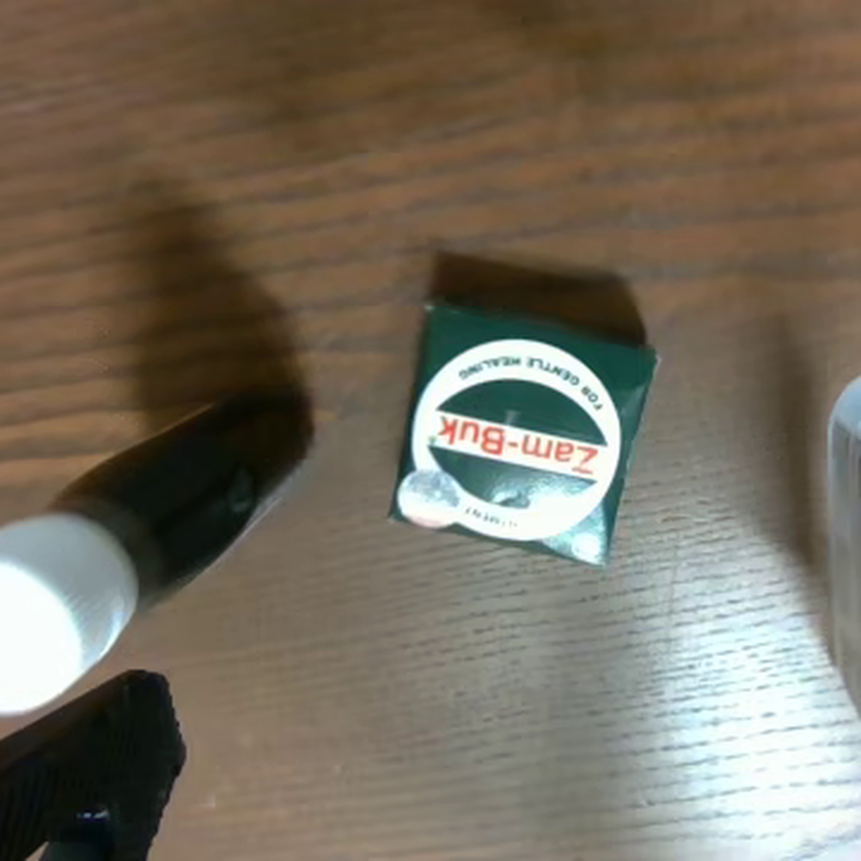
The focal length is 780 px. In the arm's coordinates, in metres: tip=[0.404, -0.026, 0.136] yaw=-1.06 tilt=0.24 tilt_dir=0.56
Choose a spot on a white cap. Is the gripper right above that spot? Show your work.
White cap: pixel (20, 613)
Where the gripper would land: (531, 462)
Offset right in the image ≈ -0.089 m
Offset up in the image ≈ -0.007 m
Image right, in the arm's axes = (cos(yaw), sin(yaw)) = (cos(-1.06), sin(-1.06)) = (0.489, -0.872)
Image up, in the arm's axes = (-sin(yaw), cos(yaw)) = (0.872, 0.489)
Move = offset right × image right + offset up × image up = -0.089 × (0.489, -0.872) + (-0.007) × (0.872, 0.489) = (-0.050, 0.074) m
Target = tip + move = (0.404, -0.026) + (-0.050, 0.074) = (0.354, 0.048) m
Length of the move = √((-0.050)² + 0.074²) = 0.089 m
Lined up (within 0.02 m)? 0.089 ≥ 0.02, so no
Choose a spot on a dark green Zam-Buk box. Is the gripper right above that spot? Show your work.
Dark green Zam-Buk box: pixel (529, 386)
Where the gripper would land: (531, 462)
Offset right in the image ≈ -0.001 m
Offset up in the image ≈ 0.021 m
Image right, in the arm's axes = (cos(yaw), sin(yaw)) = (cos(-1.06), sin(-1.06)) = (0.489, -0.872)
Image up, in the arm's axes = (-sin(yaw), cos(yaw)) = (0.872, 0.489)
Move = offset right × image right + offset up × image up = -0.001 × (0.489, -0.872) + 0.021 × (0.872, 0.489) = (0.018, 0.011) m
Target = tip + move = (0.404, -0.026) + (0.018, 0.011) = (0.422, -0.015) m
Length of the move = √(0.018² + 0.011²) = 0.021 m
Lined up (within 0.02 m)? 0.021 ≥ 0.02, so no
